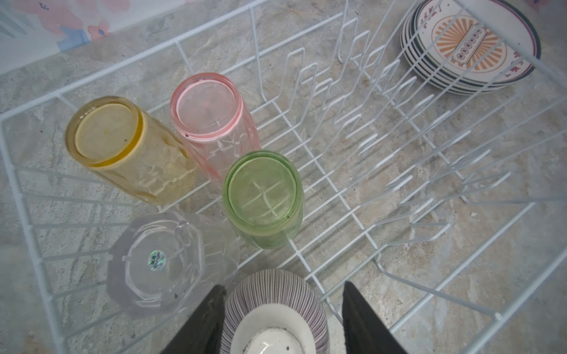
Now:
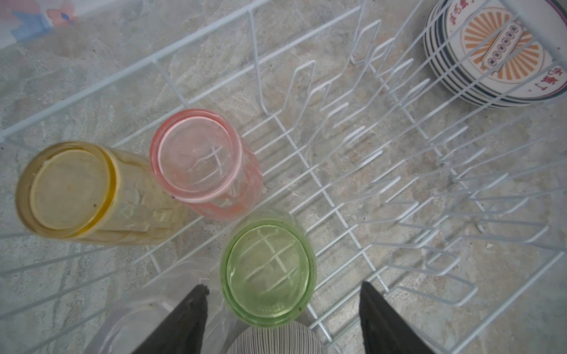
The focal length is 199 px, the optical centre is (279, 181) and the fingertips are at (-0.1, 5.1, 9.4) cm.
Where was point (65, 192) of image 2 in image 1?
[102, 133]
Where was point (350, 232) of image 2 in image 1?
[340, 195]
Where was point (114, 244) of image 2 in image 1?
[131, 199]
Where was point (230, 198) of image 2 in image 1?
[232, 145]
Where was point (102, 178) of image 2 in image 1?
[132, 122]
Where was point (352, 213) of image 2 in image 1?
[343, 185]
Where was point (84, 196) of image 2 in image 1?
[117, 136]
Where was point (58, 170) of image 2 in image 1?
[100, 117]
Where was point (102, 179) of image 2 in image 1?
[132, 123]
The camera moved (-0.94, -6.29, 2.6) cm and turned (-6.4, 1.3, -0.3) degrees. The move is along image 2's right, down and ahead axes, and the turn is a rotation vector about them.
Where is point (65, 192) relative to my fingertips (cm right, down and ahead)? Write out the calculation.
Same point in image 1: (102, 133)
Lens distortion: small
Without the rotation = (102, 133) rotated by (6.4, -1.3, 0.3) degrees = (88, 106)
Shift in y = 106 − 192 = -86 px
Pixels from centre = 106 − 181 = -75 px
Depth = (focal length × move down − pixels from centre × move ahead) ÷ shift = (199 × (-6.29) − (-75) × 2.6) ÷ (-86) = (-1251.71 − (-195)) ÷ (-86) = -1056.71 ÷ (-86) = 12.3 cm
Right of the camera = (x − centre x) × depth ÷ focal length = (65 − 279) × 12.3 ÷ 199 = -13.2 cm
Down from the camera = (y − centre y) × depth ÷ focal length = (192 − 181) × 12.3 ÷ 199 = 0.7 cm
From the fingertips = (right, down, depth) − fingertips = (-13.2, 0.7, 12.3) − (-0.1, 5.1, 9.4) = (-13.1, -4.4, 2.9) cm
Between the fingers? no
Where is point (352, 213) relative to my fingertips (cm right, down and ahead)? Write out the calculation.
Same point in image 1: (343, 185)
Lens distortion: small
Without the rotation = (343, 185) rotated by (6.4, -1.3, 0.3) degrees = (338, 163)
Shift in y = 163 − 213 = -50 px
Pixels from centre = 163 − 181 = -18 px
Depth = (focal length × move down − pixels from centre × move ahead) ÷ shift = (199 × (-6.29) − (-18) × 2.6) ÷ (-50) = (-1251.71 − (-46.8)) ÷ (-50) = -1204.91 ÷ (-50) = 24.1 cm
Right of the camera ≈ 8.9 cm
Down from the camera ≈ 3.6 cm
From the fingertips = (right, down, depth) − fingertips = (8.9, 3.6, 24.1) − (-0.1, 5.1, 9.4) = (9.0, -1.5, 14.7) cm
Between the fingers? no
